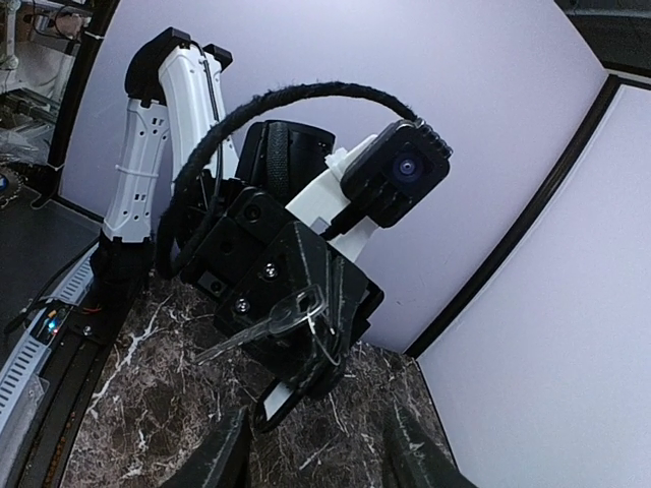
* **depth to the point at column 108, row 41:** 49.1 cm
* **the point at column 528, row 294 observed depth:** 69.7 cm
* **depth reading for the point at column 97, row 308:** 47.7 cm
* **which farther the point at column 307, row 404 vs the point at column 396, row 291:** The point at column 396, row 291
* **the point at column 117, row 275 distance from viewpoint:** 44.5 cm
